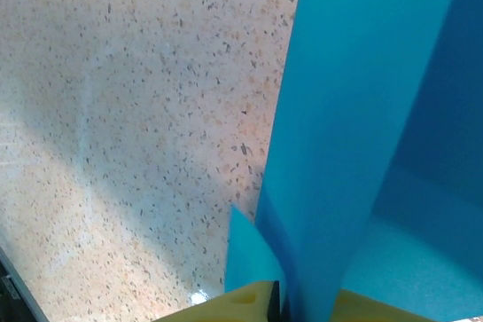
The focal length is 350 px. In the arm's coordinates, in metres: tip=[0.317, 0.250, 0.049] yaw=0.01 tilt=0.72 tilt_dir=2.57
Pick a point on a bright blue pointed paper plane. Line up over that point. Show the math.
Bright blue pointed paper plane: pixel (416, 168)
Going straight down, the gripper lands at: (345, 262)
Error right in the image ≈ 0.023 m
Error up in the image ≈ 0.034 m
Image right, in the arm's axes = (cos(yaw), sin(yaw)) = (cos(0.01), sin(0.01)) = (1.000, 0.010)
Image up, in the arm's axes = (-sin(yaw), cos(yaw)) = (-0.010, 1.000)
Move = error right · image right + error up · image up = 0.023 · (1.000, 0.010) + 0.034 · (-0.010, 1.000) = (0.023, 0.034) m
Goal = tip + move = (0.317, 0.250) + (0.023, 0.034) = (0.340, 0.284) m
Length of the move = √(0.023² + 0.034²) = 0.041 m
Lined up before moving (within 0.02 m)? 0.041 ≥ 0.02, so no
